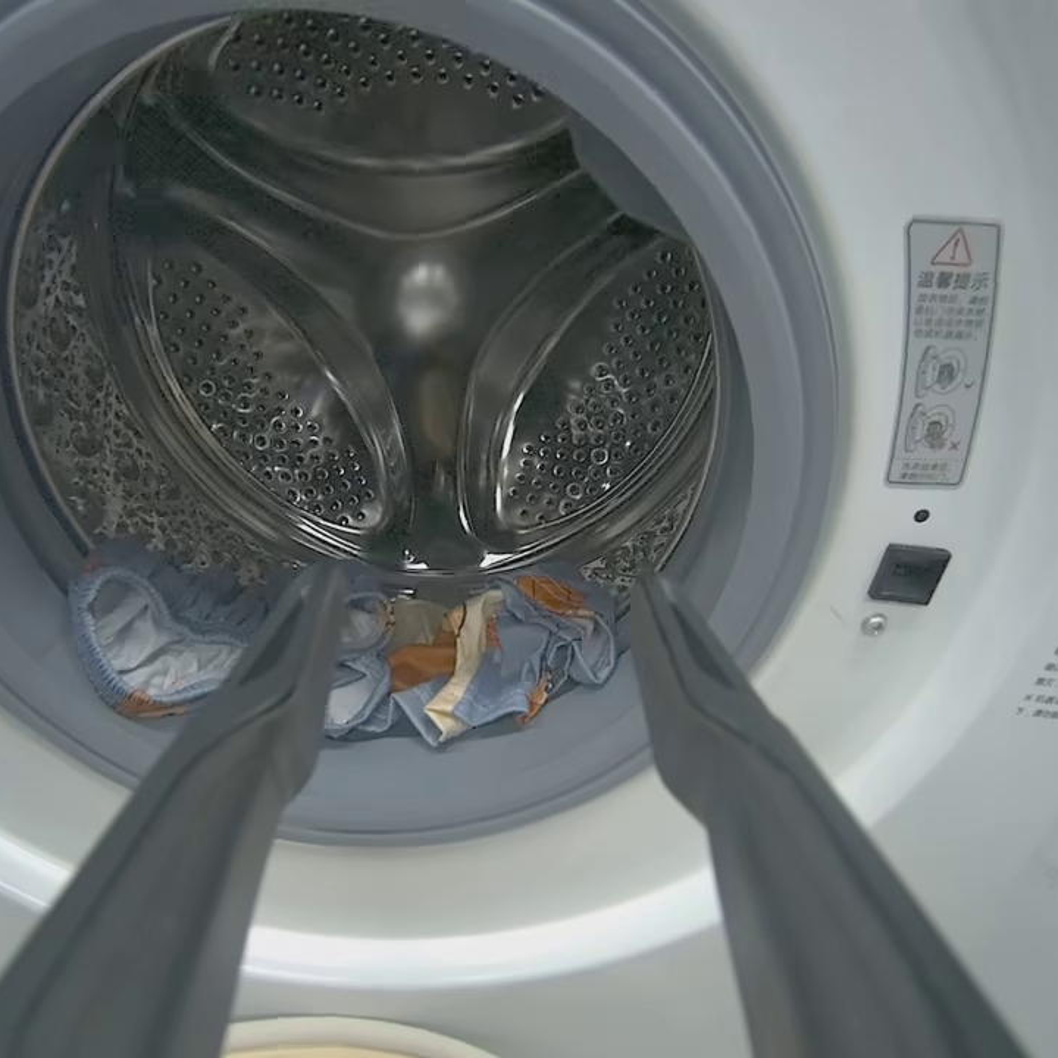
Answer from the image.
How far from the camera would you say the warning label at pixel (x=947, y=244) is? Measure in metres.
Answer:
about 0.202 metres
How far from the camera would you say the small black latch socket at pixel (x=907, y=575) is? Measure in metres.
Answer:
about 0.255 metres
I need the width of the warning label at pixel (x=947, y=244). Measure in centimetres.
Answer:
about 2.6 centimetres
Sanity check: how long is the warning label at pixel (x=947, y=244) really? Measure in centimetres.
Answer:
about 8.4 centimetres
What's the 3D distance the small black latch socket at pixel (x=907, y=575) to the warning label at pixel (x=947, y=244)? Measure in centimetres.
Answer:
about 11.4 centimetres
